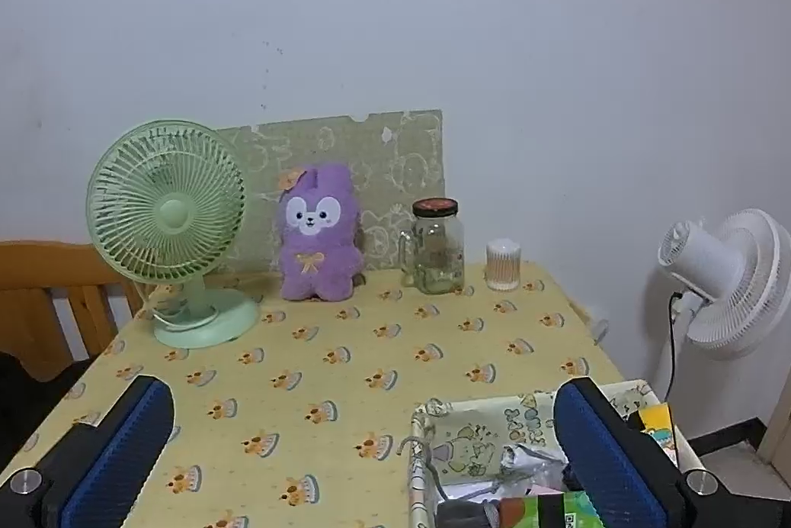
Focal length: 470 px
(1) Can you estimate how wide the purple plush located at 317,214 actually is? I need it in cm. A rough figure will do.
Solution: 12cm
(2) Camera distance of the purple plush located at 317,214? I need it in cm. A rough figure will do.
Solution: 75cm
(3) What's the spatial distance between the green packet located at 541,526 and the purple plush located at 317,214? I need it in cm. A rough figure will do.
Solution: 58cm
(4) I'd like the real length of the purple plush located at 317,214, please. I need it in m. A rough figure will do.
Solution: 0.22m
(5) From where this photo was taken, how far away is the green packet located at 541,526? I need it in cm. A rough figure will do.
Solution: 25cm
